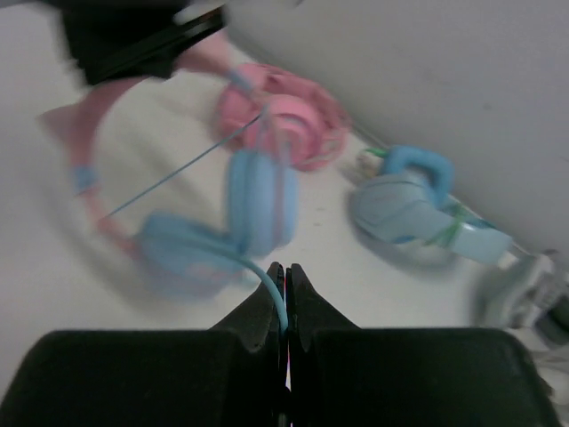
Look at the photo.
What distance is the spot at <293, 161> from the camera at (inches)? 19.5 in
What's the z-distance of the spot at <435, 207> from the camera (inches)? 16.7 in
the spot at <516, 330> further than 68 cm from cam no
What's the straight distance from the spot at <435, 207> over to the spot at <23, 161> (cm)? 49.0 cm
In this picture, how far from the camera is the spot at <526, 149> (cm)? 54.5 cm
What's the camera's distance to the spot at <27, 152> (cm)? 40.9 cm
